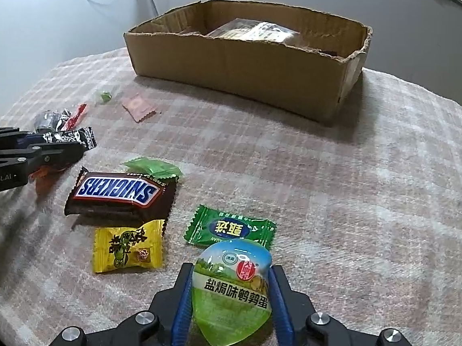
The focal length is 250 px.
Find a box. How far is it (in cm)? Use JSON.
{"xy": [307, 81], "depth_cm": 16.6}
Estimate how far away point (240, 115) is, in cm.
20.6
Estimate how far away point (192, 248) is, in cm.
13.9
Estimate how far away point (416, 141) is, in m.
0.18
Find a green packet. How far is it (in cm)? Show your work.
Pixel: (210, 225)
Edge pixels: (190, 223), (272, 241)
Apparent size = sqrt((272 - 190)**2 + (241 - 223)**2) = 84 px
True size ~ 4.9 cm
Depth = focal length * true size / apparent size = 250 * 4.9 / 84 = 14.6 cm
